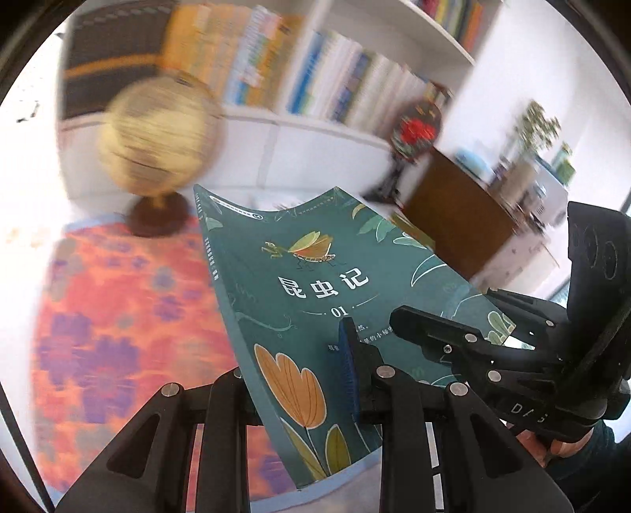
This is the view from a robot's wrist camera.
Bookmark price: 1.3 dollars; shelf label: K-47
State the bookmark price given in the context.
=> 1.3 dollars
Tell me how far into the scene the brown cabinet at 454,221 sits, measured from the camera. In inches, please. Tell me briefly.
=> Roughly 24.4 in.
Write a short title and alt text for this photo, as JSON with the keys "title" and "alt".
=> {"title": "Gripper and Green Book", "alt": "Black gripper jaws at a dark green book with Chinese lettering and plant drawings, with a globe, bookshelves and a floral cloth behind."}
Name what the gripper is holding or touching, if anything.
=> A dark green book
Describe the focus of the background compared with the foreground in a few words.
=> Background blurry, foreground sharper
